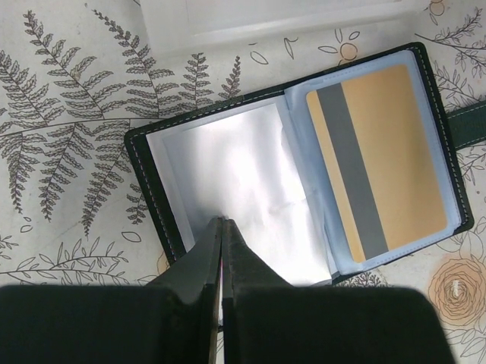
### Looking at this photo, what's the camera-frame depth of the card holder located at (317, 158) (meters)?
0.153 m

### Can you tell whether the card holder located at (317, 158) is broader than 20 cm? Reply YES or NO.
NO

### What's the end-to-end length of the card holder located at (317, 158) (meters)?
0.153 m

